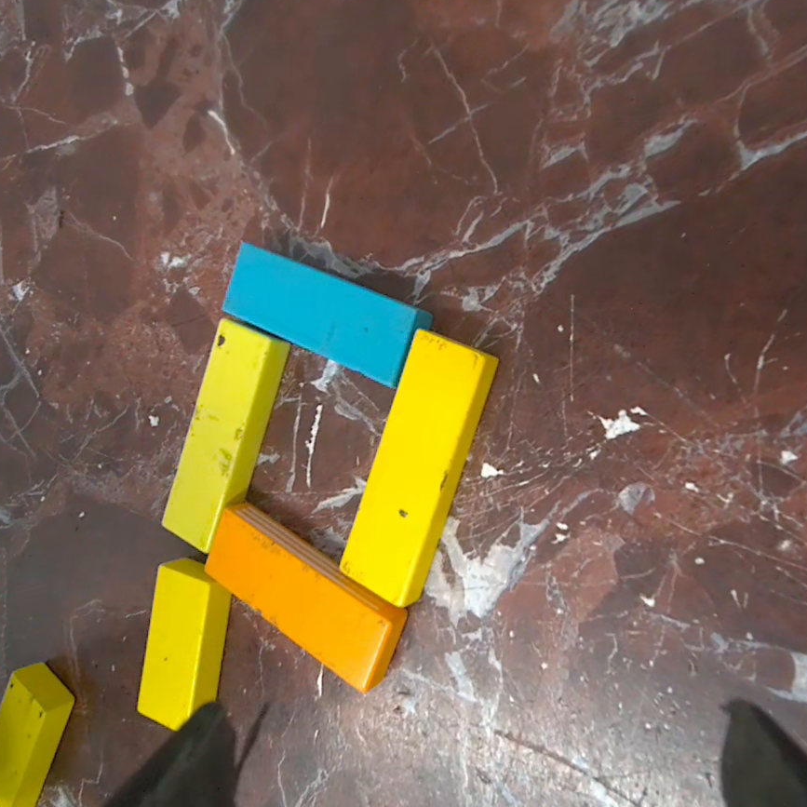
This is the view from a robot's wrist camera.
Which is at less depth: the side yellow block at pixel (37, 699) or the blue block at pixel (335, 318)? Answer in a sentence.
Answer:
It looks like the blue block is nearer.
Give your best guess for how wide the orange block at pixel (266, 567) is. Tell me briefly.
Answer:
Approximately 3.2 cm.
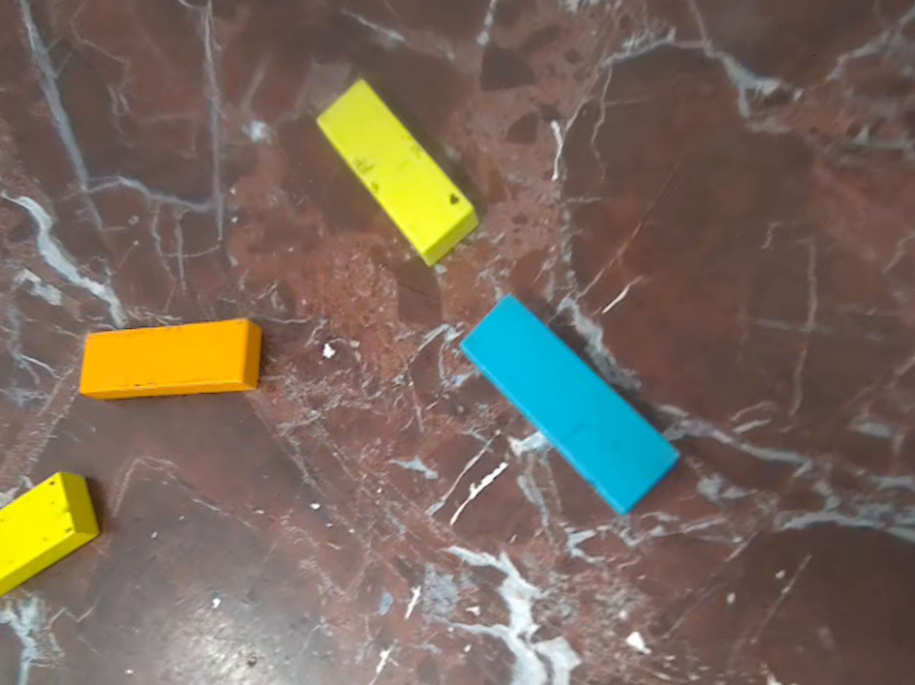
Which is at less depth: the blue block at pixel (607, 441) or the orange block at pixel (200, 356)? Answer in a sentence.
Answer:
It looks like the blue block is nearer.
